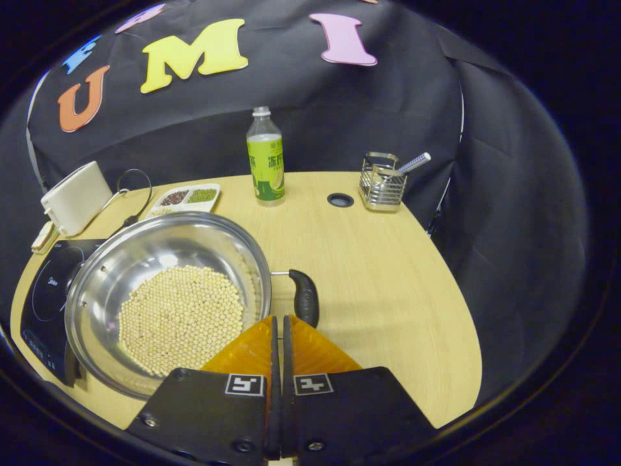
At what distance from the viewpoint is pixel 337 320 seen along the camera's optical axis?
0.219 metres

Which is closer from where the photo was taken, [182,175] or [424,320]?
[424,320]

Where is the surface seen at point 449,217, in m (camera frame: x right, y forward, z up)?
(0.601, 0.745, 0.076)

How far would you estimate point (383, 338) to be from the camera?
198mm

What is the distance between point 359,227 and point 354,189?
15.4 centimetres

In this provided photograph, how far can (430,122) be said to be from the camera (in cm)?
53.8

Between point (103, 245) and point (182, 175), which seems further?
point (182, 175)

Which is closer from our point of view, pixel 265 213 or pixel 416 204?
pixel 265 213

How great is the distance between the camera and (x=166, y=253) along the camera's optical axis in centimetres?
24.2

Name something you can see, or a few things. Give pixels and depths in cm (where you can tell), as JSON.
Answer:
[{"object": "green bottle", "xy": [266, 158], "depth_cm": 33.1}, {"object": "wire utensil holder", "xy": [382, 181]}, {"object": "white toaster", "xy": [75, 197]}, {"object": "steel pot", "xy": [172, 298], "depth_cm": 20.3}, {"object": "black induction cooktop", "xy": [49, 285]}]

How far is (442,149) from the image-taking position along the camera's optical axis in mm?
607

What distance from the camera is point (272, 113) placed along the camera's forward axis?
1.669 feet

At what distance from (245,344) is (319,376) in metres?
0.051

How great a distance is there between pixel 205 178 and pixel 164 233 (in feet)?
1.480

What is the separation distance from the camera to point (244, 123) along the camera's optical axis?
0.516 meters

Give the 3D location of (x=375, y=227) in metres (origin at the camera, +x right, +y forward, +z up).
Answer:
(0.117, 0.359, 0.011)

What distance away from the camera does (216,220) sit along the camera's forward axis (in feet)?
0.769

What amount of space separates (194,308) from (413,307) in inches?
10.61
